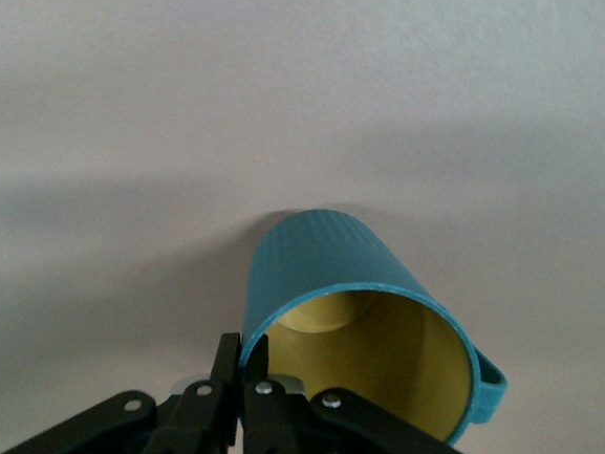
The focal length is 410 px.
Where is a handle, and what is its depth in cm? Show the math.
Position in the image: (494, 383)
Edges: (487, 420), (492, 363)
Size in pixels = sqrt((492 - 487)**2 + (420 - 363)**2) = 57 px
True size ~ 2.0 cm
Distance = focal length * true size / size in pixels = 410 * 2.0 / 57 = 14.4 cm
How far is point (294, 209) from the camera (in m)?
0.244
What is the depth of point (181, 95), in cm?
22.8
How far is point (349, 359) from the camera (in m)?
0.197
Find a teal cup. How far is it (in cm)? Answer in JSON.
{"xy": [349, 322], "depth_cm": 22.0}
